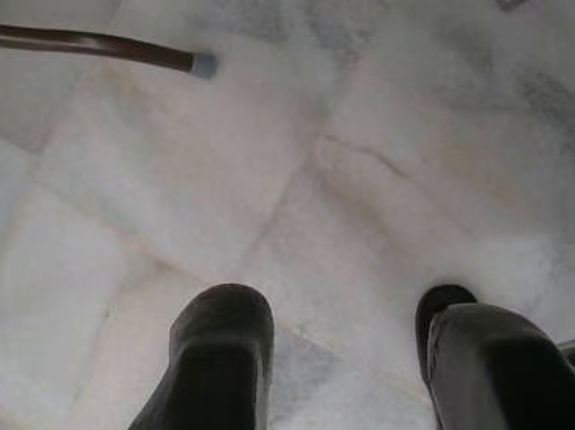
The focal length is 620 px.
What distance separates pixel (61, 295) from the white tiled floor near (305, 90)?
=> 346 millimetres
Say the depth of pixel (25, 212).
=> Approximately 696 millimetres.
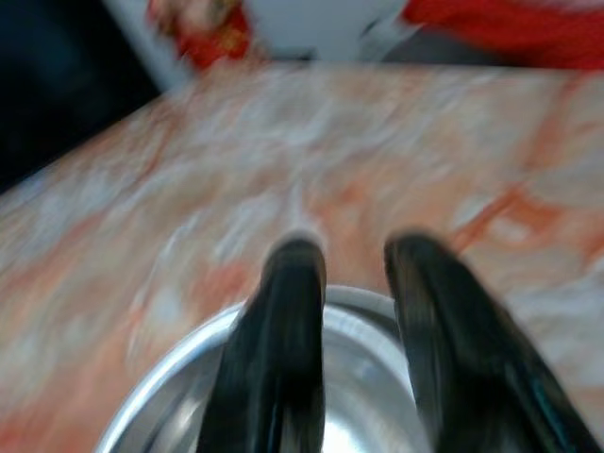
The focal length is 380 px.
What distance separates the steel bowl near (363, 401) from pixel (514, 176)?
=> 184 millimetres
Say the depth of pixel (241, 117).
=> Approximately 491 millimetres.
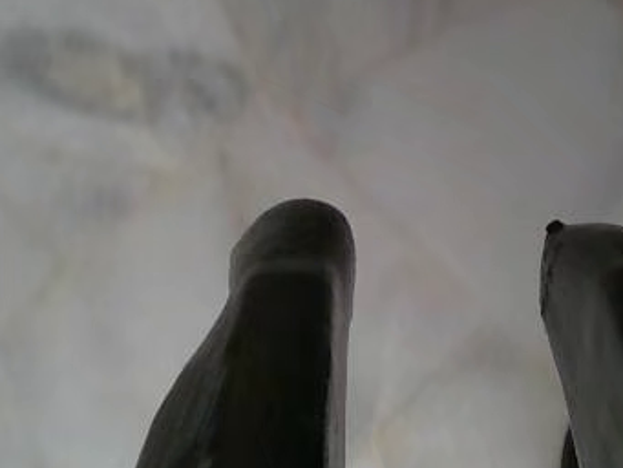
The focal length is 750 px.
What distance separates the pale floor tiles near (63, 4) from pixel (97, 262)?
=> 256 millimetres
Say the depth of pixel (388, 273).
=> Approximately 640 millimetres.
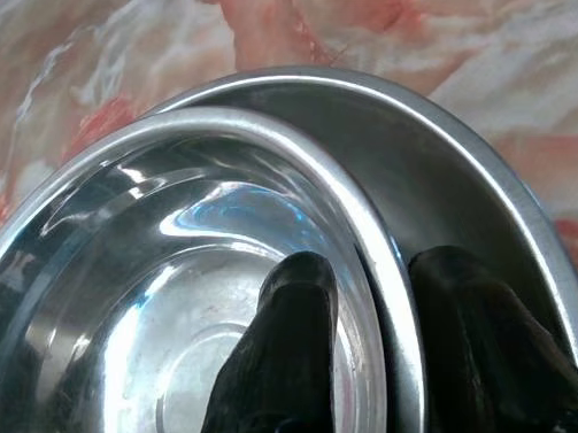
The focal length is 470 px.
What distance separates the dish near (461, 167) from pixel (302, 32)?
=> 104 millimetres
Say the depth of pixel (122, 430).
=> Approximately 142 millimetres.
